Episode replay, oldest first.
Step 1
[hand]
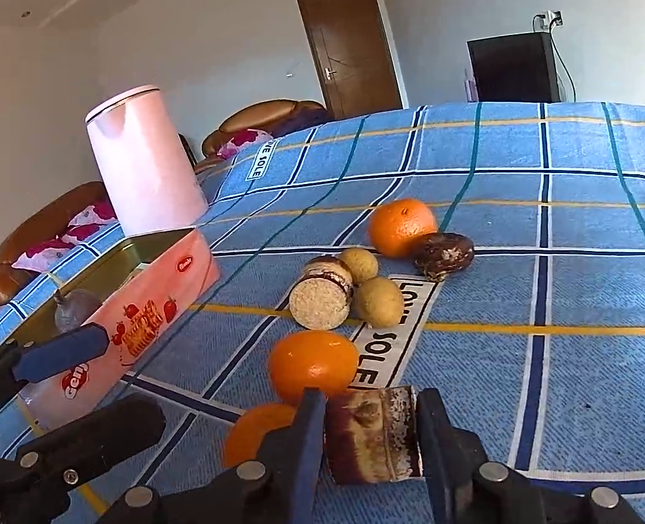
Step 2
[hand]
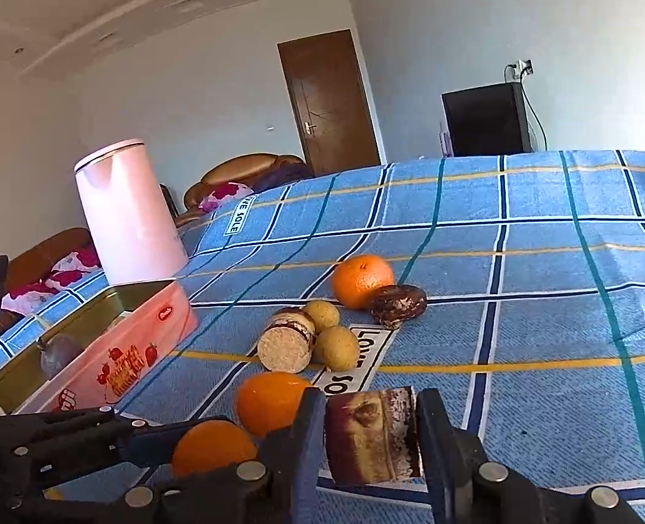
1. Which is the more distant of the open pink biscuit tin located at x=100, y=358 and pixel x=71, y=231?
pixel x=71, y=231
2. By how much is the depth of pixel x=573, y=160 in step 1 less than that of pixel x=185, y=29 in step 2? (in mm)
3391
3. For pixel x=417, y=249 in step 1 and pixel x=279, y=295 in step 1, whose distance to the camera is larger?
pixel x=279, y=295 in step 1
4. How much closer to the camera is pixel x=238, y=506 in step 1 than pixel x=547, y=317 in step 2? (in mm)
133
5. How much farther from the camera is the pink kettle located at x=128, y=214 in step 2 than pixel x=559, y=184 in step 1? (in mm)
195
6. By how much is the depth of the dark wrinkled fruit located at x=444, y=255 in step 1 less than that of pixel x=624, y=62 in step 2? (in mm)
625
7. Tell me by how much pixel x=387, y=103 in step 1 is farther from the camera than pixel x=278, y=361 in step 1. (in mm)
4075
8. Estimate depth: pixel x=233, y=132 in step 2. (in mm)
4186
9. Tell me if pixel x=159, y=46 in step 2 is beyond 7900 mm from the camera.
no
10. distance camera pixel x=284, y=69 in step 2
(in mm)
4054
